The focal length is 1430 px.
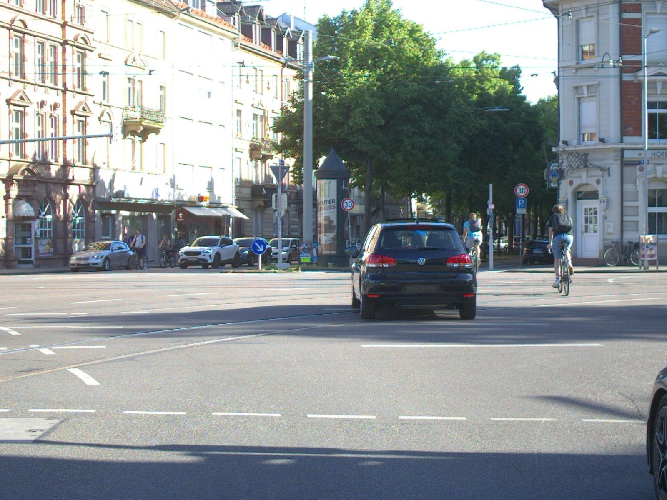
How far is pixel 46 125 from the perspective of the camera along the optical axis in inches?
2756

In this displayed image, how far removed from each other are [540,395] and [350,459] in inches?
154

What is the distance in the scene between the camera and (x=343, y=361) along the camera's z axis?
15172 millimetres

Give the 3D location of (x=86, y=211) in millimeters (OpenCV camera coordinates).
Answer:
(-12848, -1962, 73981)

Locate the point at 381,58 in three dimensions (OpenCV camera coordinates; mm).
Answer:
(2287, -9038, 67908)

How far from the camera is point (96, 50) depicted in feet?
247

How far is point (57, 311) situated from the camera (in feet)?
76.9

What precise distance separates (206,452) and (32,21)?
2444 inches

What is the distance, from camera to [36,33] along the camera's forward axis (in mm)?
69073

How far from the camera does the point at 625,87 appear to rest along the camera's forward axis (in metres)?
57.8

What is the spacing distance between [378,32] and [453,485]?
201 feet

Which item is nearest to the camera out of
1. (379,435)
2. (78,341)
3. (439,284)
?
(379,435)

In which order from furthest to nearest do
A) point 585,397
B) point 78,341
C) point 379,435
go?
point 78,341 > point 585,397 > point 379,435

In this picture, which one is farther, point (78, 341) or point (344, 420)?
point (78, 341)

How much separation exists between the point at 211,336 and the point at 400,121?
5301 cm

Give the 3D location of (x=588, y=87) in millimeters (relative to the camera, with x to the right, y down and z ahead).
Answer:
(10524, -6669, 59240)

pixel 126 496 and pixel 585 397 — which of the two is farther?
pixel 585 397

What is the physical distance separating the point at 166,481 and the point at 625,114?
51.6 m

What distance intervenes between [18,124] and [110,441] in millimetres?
59768

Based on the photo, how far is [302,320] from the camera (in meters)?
21.3

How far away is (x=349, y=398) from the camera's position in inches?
477

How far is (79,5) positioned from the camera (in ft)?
241

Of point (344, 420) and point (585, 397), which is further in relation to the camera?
point (585, 397)
